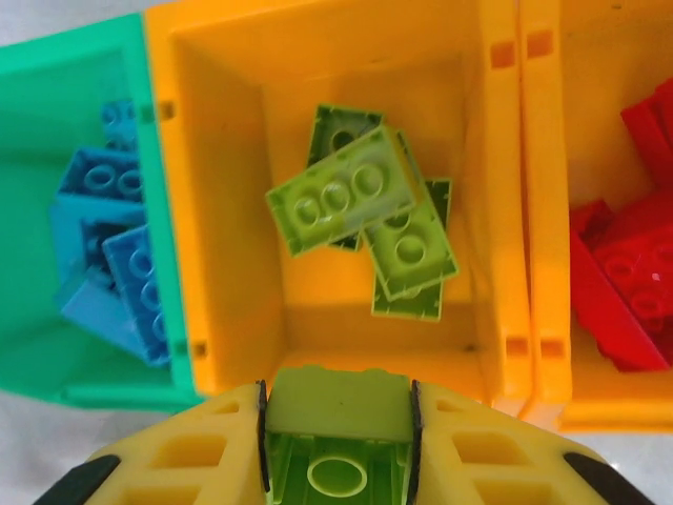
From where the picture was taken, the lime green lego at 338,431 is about 0.076 m away.
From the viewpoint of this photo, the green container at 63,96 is 0.196 m away.
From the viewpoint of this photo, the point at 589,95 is 0.178 m away.
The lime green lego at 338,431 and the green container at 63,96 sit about 0.208 m from each other.
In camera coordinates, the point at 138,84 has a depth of 0.147 m.
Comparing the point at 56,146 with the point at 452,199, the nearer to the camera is the point at 452,199.
